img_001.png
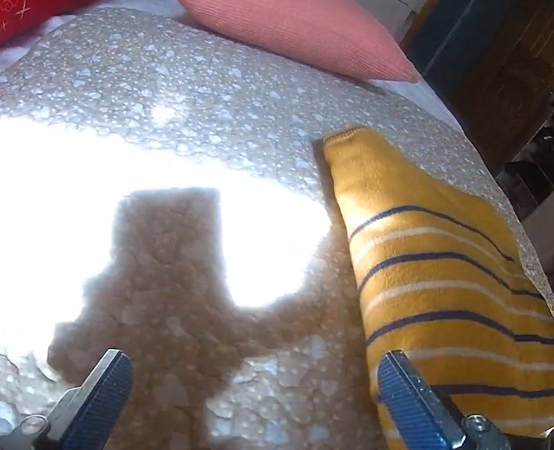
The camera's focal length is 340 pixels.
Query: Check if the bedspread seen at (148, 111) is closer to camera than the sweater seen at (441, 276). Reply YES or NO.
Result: NO
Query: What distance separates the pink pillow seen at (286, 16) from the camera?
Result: Seen from the camera, the pink pillow seen at (286, 16) lies at a depth of 0.447 m.
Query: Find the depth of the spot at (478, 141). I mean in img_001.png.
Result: Measured from the camera, the spot at (478, 141) is 2.401 m away.
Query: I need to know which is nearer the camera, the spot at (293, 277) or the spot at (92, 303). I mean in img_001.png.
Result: Out of the spot at (293, 277) and the spot at (92, 303), closest to the camera is the spot at (92, 303).
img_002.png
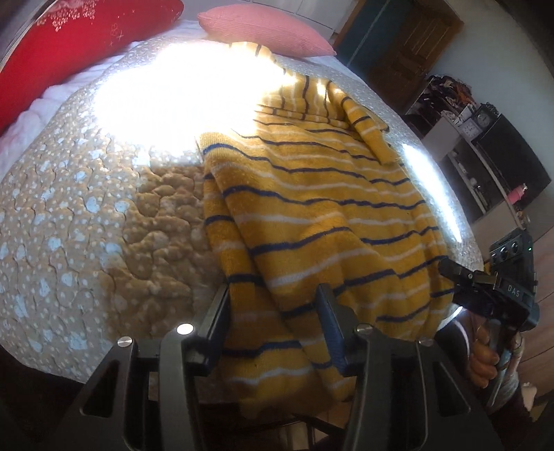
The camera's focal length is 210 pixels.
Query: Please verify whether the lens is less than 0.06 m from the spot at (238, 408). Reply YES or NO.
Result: NO
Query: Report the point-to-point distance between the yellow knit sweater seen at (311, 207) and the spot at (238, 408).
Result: The 3D distance between the yellow knit sweater seen at (311, 207) and the spot at (238, 408) comes to 0.151 m.
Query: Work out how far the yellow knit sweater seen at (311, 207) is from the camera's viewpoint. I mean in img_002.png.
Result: The camera sees the yellow knit sweater seen at (311, 207) at a depth of 0.169 m.
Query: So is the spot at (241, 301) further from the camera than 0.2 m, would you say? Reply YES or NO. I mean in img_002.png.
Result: NO
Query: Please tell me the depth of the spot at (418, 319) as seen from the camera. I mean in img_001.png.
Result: The range from the camera to the spot at (418, 319) is 0.187 m.
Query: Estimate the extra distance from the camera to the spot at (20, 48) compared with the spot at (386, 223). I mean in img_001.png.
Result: Depth-wise, the spot at (20, 48) exceeds the spot at (386, 223) by 0.083 m.
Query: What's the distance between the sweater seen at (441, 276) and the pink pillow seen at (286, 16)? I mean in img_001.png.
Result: As the crow flies, the sweater seen at (441, 276) to the pink pillow seen at (286, 16) is 0.436 m.
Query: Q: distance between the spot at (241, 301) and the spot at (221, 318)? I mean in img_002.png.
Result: Going straight from the spot at (241, 301) to the spot at (221, 318) covers 0.025 m.
